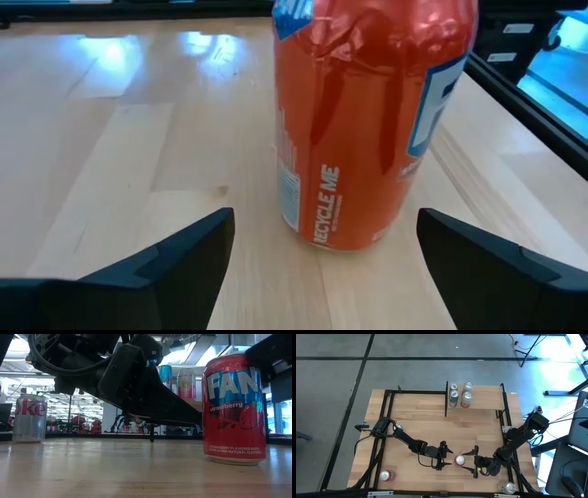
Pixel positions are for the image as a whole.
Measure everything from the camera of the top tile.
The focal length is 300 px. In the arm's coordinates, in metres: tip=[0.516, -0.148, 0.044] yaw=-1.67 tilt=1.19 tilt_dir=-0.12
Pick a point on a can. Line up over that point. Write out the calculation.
Can: pixel (368, 120)
Where the gripper would land: (314, 281)
Error right in the image ~ 0.011 m
Error up in the image ~ 0.008 m
Image right, in the arm's axes = (cos(yaw), sin(yaw)) = (cos(-1.67), sin(-1.67)) = (-0.099, -0.995)
Image up, in the arm's axes = (-sin(yaw), cos(yaw)) = (0.995, -0.099)
Move = error right * image right + error up * image up = 0.011 * (-0.099, -0.995) + 0.008 * (0.995, -0.099) = (0.007, -0.012) m
Goal = tip + move = (0.516, -0.148) + (0.007, -0.012) = (0.523, -0.160) m
Distance to move = sqrt(0.007**2 + (-0.012)**2) = 0.014 m
Lined up already (within 0.02 m)? 0.014 < 0.02, so yes
